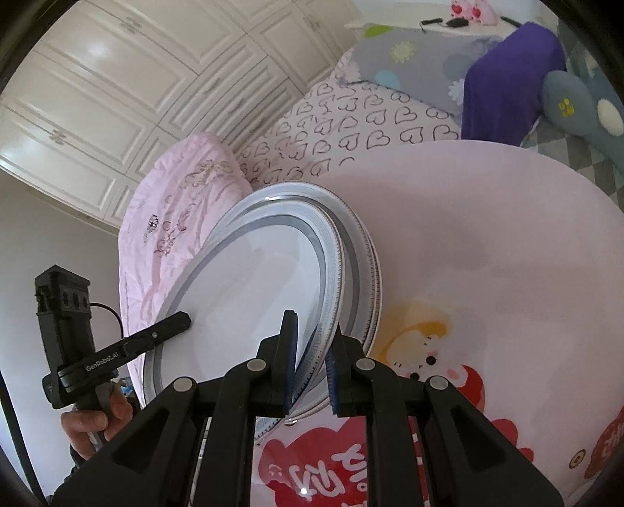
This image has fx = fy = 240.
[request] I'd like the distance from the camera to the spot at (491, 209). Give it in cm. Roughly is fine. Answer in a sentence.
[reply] The spot at (491, 209) appears at a camera distance of 13 cm.
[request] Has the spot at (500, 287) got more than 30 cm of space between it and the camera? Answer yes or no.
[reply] No
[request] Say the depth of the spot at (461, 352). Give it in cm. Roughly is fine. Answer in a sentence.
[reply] The spot at (461, 352) appears at a camera distance of 12 cm.
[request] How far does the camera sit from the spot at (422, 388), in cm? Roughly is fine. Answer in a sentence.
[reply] The spot at (422, 388) sits 7 cm from the camera.
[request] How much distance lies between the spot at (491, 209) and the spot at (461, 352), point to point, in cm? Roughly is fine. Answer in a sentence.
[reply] Between the spot at (491, 209) and the spot at (461, 352), the distance is 10 cm.
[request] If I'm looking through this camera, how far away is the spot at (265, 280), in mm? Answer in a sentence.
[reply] From the viewpoint of this photo, the spot at (265, 280) is 178 mm away.
